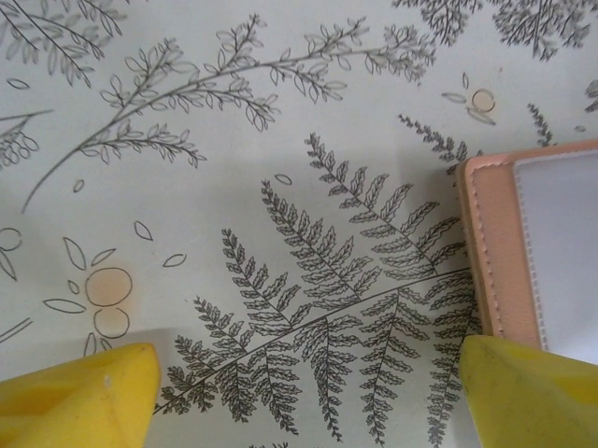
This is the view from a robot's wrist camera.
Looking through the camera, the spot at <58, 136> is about 4.1 inches away.
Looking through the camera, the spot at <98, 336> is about 4.0 inches away.
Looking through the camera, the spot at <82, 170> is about 4.1 inches away.
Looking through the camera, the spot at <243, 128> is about 4.2 inches away.
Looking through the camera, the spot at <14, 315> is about 3.9 inches away.
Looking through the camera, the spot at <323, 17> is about 4.4 inches away.
